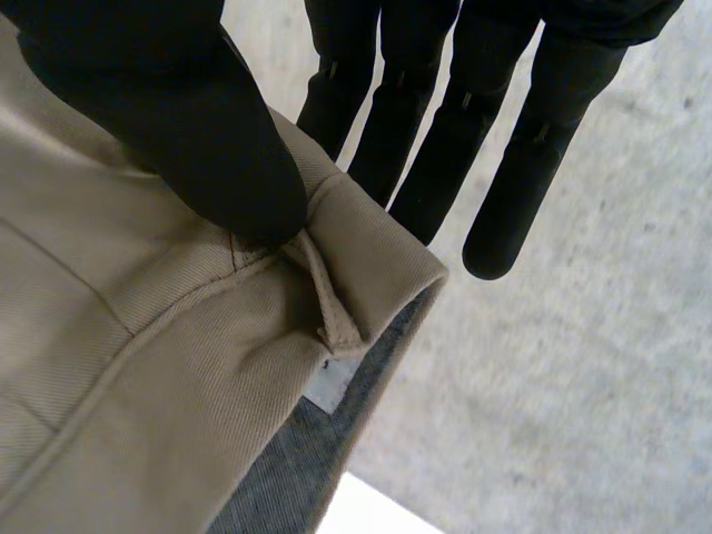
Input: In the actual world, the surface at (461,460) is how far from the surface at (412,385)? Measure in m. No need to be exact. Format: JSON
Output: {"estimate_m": 0.11}
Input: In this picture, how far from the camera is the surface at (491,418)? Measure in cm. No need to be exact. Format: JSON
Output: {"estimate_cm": 50}
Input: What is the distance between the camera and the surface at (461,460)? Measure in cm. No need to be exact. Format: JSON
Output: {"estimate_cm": 52}
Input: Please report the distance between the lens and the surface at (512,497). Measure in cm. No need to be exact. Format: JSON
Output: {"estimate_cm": 52}
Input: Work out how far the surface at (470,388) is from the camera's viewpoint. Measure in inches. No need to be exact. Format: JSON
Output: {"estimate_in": 20}
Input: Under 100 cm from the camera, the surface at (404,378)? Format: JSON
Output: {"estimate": true}
